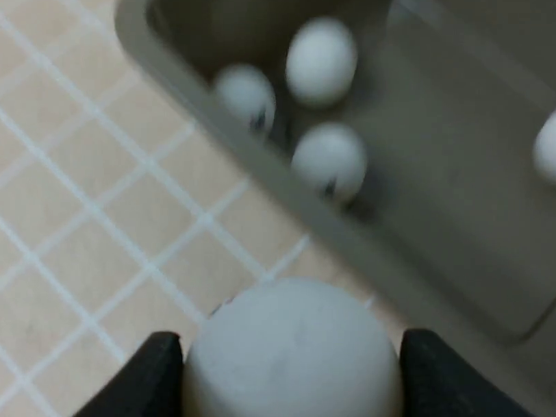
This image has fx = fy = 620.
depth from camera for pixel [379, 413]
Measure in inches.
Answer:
roughly 4.1 in
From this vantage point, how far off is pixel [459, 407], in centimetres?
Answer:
roughly 8.6 cm
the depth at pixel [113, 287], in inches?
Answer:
roughly 12.7 in
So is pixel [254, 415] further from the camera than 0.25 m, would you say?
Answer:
no
